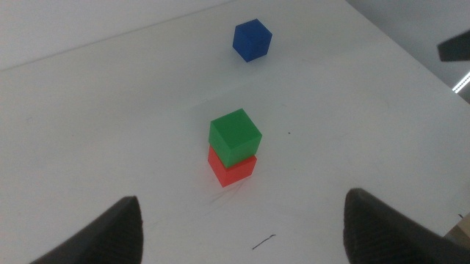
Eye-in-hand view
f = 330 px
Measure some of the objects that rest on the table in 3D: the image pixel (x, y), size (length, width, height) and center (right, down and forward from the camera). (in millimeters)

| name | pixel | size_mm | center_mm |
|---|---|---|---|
| red cube | [226, 177] | [71, 37, 50] | [-10, 57, 490] |

